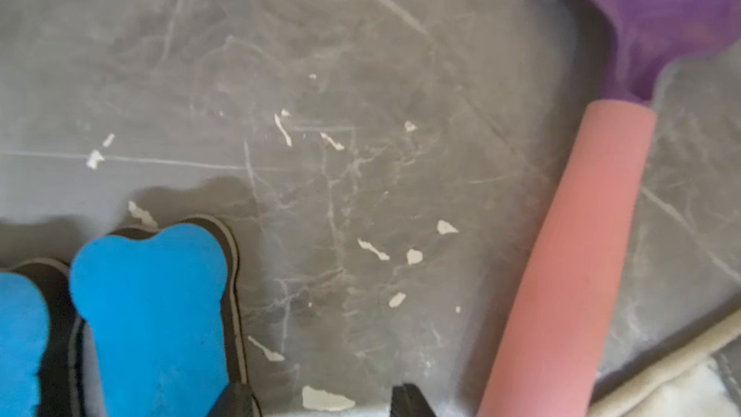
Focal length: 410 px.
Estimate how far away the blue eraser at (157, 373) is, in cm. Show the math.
Actual size ≈ 3.5 cm
Edges: (101, 383), (243, 358)
Apparent size = √((243 − 101)² + (383 − 358)²) = 144 px
Distance = focal length × actual size / apparent size = 410 × 3.5 / 144 = 10.0 cm
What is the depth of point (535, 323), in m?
0.117
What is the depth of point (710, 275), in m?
0.137
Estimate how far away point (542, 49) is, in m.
0.130
